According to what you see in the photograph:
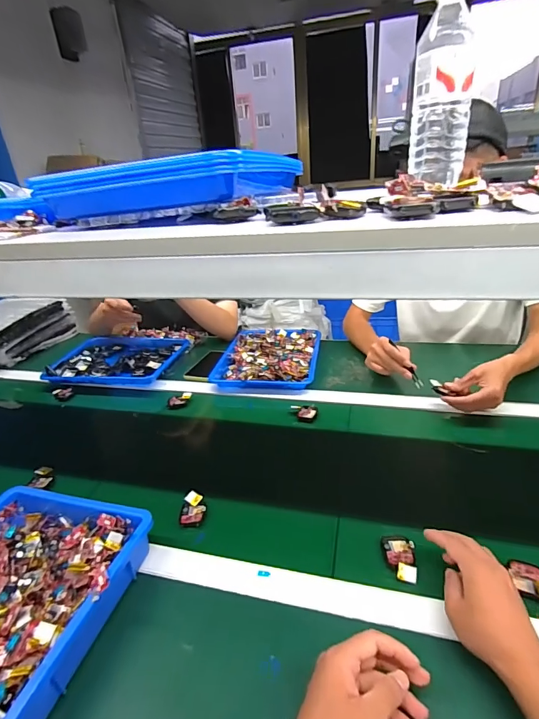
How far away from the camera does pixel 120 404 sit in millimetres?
908

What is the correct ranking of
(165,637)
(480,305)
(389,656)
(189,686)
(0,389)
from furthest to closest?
1. (0,389)
2. (480,305)
3. (165,637)
4. (189,686)
5. (389,656)

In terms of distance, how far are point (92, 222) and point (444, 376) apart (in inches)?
32.94

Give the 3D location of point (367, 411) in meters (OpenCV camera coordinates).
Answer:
(0.200, 0.105, 0.792)

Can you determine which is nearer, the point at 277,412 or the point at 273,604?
the point at 273,604

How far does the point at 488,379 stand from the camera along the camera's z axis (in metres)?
0.713

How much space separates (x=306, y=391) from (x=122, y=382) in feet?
1.426

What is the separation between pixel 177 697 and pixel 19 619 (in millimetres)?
187

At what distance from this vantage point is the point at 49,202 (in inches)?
16.25

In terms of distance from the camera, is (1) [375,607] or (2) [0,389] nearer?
(1) [375,607]

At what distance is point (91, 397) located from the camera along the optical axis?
3.064 ft

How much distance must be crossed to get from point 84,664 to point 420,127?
2.406ft

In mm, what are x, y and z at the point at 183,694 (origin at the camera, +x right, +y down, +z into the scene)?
(-85, 333, 386)

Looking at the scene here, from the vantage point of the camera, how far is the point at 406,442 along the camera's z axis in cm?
78.0

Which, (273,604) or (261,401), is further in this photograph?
(261,401)

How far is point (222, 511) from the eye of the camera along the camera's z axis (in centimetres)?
57.8

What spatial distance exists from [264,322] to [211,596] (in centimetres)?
128.7

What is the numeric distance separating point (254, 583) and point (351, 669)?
168 millimetres

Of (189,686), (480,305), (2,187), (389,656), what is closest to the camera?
(389,656)

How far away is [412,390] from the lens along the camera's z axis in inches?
34.66

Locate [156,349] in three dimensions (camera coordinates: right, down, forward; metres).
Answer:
(-0.306, -0.028, 1.048)

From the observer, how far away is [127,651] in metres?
0.425

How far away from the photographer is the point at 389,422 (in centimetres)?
77.8
